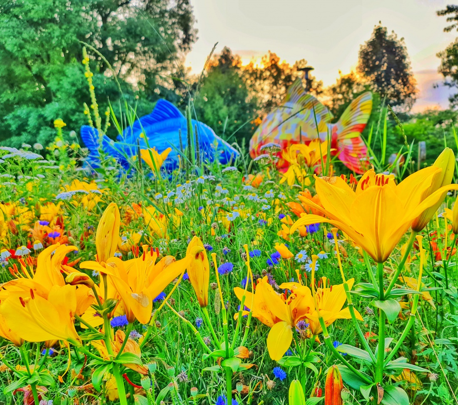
Could a parallel gripper set to 8.1 in close around the yellow lily @ (140, 280)? -> yes
How far does the lily bud @ (435, 185) extend at its longest? -> Around 3.9 in, longest side.
Depth of the lily bud @ (435, 185) from the viewer? -> 20.6 in, roughly.
